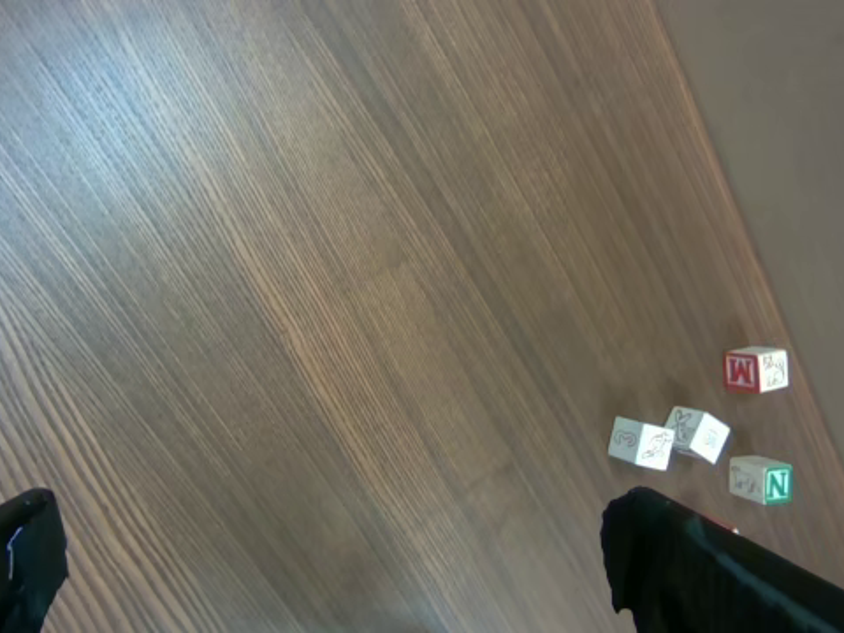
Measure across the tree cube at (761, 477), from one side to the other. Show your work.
True size ≈ 3.6 cm
Edges: (761, 458), (761, 503)
Size in pixels = 503 - 458 = 45 px
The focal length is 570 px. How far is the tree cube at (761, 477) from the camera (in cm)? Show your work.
Depth = focal length * true size / size in pixels = 570 * 3.6 / 45 = 45.6 cm
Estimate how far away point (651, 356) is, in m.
0.447
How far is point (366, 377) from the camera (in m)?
0.377
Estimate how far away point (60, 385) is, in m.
0.322
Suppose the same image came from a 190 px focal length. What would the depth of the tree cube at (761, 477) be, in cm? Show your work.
Depth = focal length * true size / size in pixels = 190 * 3.6 / 45 = 15.2 cm
